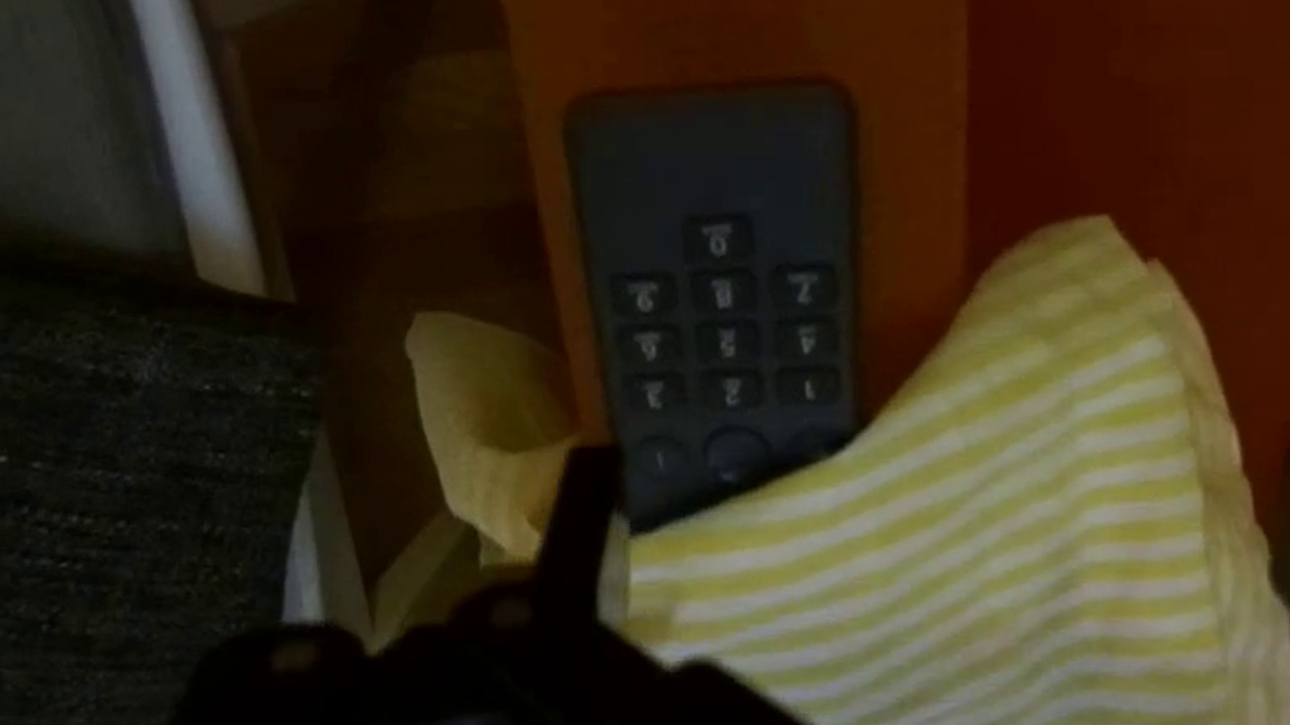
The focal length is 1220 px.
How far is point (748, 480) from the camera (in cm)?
22.1
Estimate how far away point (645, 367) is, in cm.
21.0
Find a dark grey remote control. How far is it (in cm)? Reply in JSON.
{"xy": [712, 168], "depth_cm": 19.3}
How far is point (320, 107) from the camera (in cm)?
91.2
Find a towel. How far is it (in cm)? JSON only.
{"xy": [984, 591], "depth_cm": 24.2}
